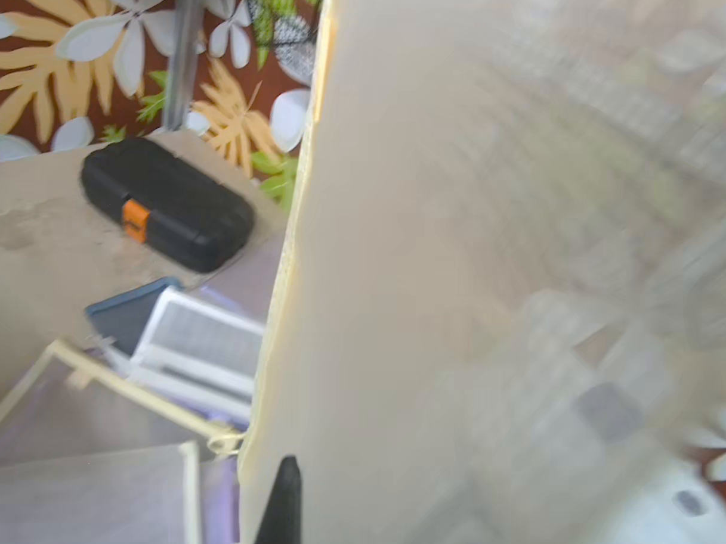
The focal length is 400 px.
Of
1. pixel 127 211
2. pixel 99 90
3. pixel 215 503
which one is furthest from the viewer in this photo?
pixel 99 90

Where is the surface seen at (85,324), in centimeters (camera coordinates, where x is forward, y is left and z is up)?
(42.7, 32.4, -5.8)

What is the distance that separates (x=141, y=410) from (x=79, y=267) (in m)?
0.208

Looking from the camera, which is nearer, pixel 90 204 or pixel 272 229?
pixel 90 204

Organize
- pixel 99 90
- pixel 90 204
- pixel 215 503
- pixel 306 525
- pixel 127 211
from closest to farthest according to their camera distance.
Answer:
pixel 306 525, pixel 215 503, pixel 127 211, pixel 90 204, pixel 99 90

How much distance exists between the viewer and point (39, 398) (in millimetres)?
351

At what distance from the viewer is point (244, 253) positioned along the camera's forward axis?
2.017 feet

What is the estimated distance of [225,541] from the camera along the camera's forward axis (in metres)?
0.332

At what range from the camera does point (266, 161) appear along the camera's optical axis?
0.740 meters

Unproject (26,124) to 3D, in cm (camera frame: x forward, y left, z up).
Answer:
(56.9, 55.1, 22.7)

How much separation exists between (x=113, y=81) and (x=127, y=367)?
0.531 metres

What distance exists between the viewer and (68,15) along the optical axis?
0.530 meters

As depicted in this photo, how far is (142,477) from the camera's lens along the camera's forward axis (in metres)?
0.328

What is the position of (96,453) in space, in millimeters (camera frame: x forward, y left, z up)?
(352, 251, -160)

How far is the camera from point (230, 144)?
770 mm

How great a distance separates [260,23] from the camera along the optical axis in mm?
633

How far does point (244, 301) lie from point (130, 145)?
29.5cm

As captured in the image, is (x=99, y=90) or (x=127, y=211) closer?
(x=127, y=211)

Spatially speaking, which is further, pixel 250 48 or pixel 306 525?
pixel 250 48

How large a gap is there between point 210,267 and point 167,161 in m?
0.180

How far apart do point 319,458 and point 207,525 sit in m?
0.145

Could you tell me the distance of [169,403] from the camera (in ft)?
1.304

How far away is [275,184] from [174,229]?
0.280 meters
